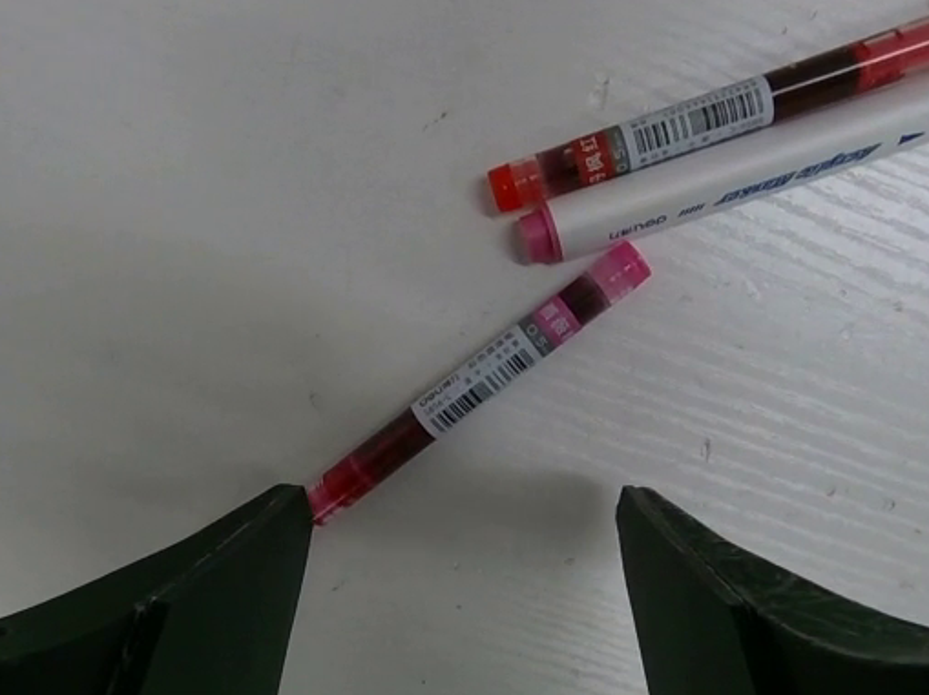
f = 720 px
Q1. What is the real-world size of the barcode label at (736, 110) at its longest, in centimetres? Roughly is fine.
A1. 3 cm

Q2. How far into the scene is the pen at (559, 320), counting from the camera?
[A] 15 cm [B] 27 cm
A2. A

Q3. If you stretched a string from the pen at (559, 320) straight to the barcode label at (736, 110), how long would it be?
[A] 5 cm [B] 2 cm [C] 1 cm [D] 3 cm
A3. A

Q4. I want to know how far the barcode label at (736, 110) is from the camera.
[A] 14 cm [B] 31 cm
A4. A

